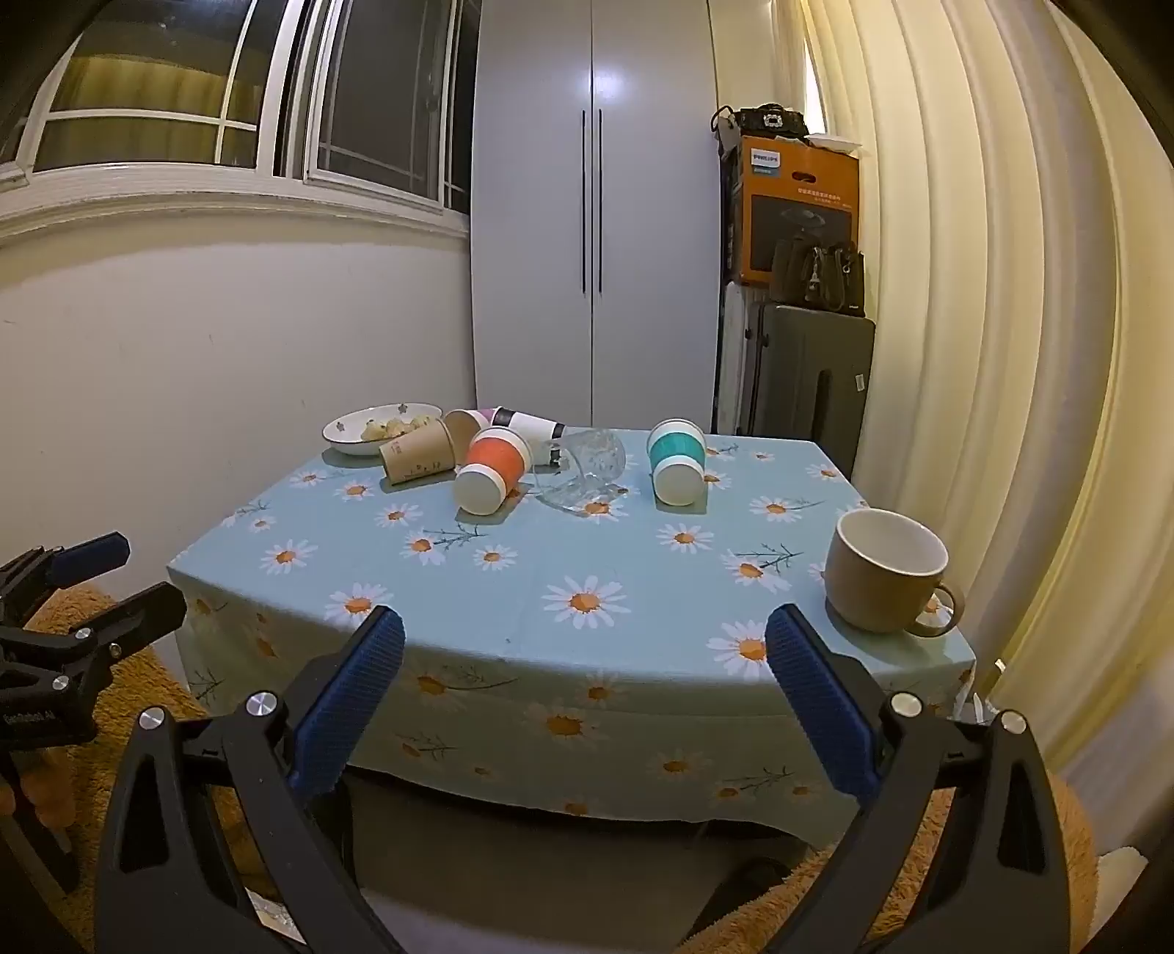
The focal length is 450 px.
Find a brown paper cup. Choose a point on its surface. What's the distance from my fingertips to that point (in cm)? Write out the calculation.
Where the fingertips would meet: at (585, 610), depth ≈ 12.9 cm
Brown paper cup: at (422, 452), depth ≈ 53.5 cm
Ahead = object depth - fingertip depth = 53.5 - 12.9 = 40.6 cm
Right of the fingertips ≈ -19.9 cm
Down from the fingertips ≈ -7.9 cm
Straight-line distance = sqrt(ahead^2 + right^2 + down^2) = sqrt(40.6^2 + (-19.9)^2 + (-7.9)^2) = 45.9 cm
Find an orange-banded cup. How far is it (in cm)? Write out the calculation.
Location: (499, 459)
Opposite edges: (467, 453), (511, 489)
Size in pixels = sqrt((511 - 467)^2 + (489 - 453)^2) = 57 px
Physical size ≈ 6.3 cm
Depth = focal length * physical size / size in pixels = 450 * 6.3 / 57 = 49.7 cm
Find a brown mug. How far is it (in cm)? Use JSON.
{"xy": [894, 581], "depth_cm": 25.3}
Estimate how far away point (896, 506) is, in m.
1.10
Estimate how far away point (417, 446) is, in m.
0.53
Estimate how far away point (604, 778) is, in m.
0.33
